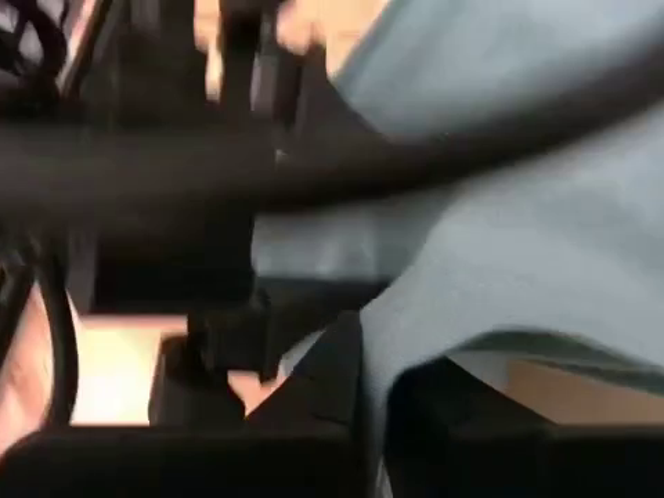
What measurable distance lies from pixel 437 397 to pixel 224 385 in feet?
0.369

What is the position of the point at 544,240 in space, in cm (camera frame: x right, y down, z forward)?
(6.3, -0.3, 13.5)

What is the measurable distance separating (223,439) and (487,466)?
0.028 metres

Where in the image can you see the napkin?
[428,345]

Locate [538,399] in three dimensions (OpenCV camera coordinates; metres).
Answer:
(0.072, 0.052, 0.157)

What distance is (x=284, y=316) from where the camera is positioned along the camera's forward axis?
14.9cm

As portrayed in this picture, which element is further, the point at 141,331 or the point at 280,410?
the point at 141,331

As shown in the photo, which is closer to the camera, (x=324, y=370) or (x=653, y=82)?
(x=324, y=370)

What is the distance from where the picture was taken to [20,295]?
47.5 centimetres

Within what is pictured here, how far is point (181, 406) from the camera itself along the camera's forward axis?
15.5cm

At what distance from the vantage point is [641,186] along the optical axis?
13.3cm

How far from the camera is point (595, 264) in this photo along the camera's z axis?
134mm

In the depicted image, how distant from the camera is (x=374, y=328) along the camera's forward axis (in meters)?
0.095

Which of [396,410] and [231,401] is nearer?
[396,410]

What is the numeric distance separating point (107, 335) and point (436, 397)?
35.6 cm

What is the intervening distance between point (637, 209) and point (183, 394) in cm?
15.7

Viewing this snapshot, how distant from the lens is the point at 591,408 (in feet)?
0.486

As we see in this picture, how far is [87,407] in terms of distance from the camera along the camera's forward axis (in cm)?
34.9
